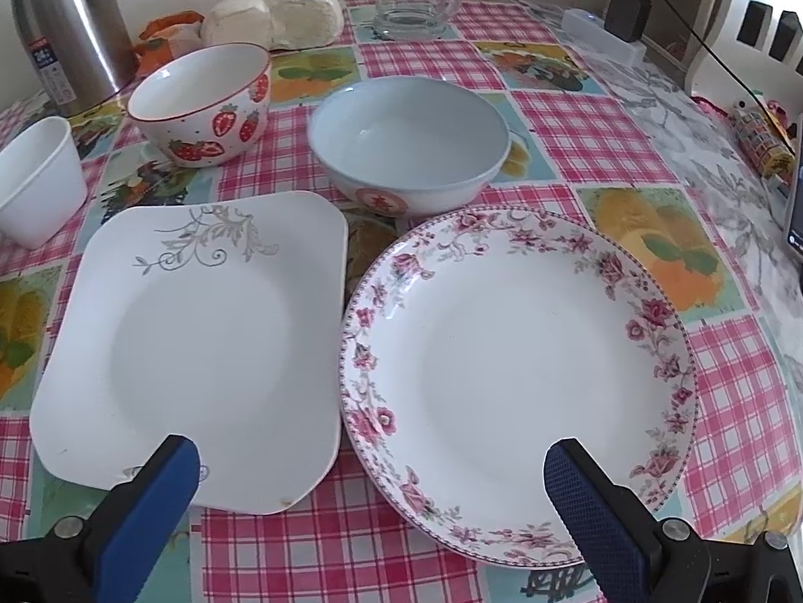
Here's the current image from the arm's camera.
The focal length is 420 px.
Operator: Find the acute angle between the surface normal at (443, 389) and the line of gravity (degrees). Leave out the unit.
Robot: 6
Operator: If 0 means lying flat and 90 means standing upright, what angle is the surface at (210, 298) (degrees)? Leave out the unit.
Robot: 1
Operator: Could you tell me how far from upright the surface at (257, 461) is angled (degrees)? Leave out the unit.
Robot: 56
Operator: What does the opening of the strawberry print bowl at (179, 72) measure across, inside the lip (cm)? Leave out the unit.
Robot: 11
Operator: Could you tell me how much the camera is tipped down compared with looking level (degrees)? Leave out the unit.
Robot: 59
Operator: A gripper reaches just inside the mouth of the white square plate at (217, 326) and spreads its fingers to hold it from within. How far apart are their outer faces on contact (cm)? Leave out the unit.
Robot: 18
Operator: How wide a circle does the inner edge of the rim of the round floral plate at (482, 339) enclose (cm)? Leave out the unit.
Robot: 17
